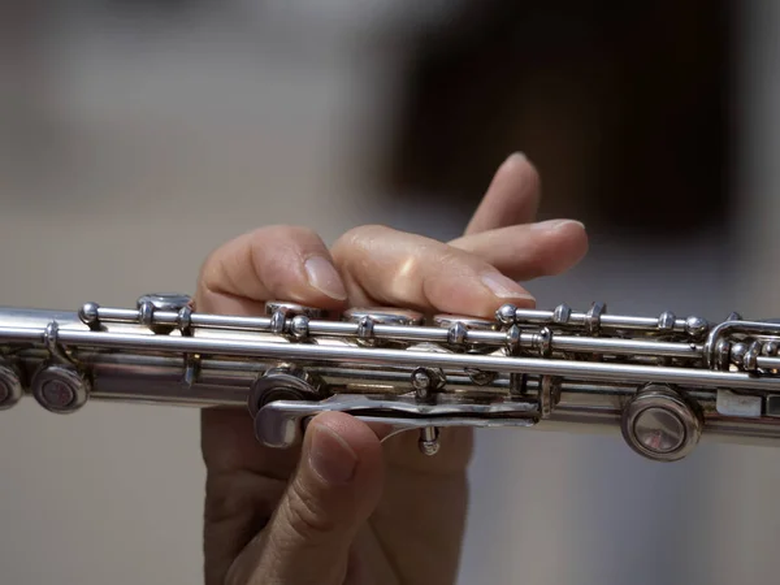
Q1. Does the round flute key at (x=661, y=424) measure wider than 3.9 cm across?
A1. Nope.

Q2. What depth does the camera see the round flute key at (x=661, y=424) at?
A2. ~30.2 cm.

